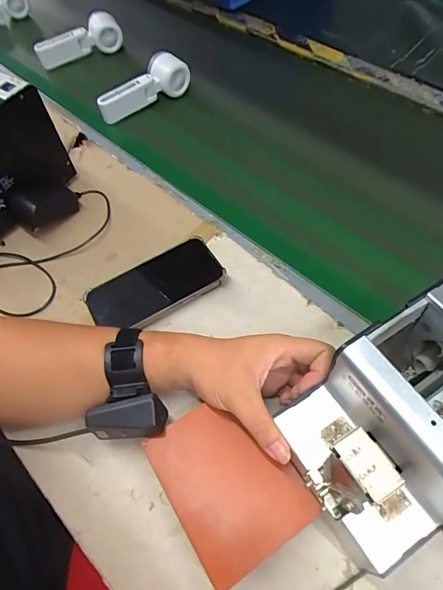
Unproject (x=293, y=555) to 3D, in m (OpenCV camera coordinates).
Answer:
(0.060, 0.219, 0.330)

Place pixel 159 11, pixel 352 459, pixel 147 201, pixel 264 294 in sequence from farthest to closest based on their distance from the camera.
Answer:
pixel 159 11, pixel 147 201, pixel 264 294, pixel 352 459

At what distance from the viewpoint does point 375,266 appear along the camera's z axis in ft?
1.725

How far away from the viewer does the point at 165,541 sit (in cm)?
34.2

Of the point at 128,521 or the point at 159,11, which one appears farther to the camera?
the point at 159,11

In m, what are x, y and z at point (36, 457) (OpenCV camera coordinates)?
(-0.181, 0.160, 0.385)

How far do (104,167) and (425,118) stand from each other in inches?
21.29

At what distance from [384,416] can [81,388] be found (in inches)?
10.14

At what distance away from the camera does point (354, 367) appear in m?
0.272

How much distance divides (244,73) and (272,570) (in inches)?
34.80

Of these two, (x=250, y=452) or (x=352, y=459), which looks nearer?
(x=352, y=459)

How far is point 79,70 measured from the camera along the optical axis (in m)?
0.835

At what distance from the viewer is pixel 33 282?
0.518m

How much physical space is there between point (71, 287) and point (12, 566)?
30.2 centimetres

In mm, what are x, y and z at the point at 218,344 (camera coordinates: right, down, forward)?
(-3, 46, 368)

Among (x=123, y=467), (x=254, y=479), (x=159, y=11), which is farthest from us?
(x=159, y=11)

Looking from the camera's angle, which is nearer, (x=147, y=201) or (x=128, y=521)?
(x=128, y=521)

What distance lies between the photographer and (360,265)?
532 millimetres

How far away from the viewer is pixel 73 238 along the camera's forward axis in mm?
561

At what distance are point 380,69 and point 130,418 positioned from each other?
2.422ft

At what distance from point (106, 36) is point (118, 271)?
61.5 cm

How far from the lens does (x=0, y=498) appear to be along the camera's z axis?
1.402 ft

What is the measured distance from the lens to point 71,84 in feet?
2.679
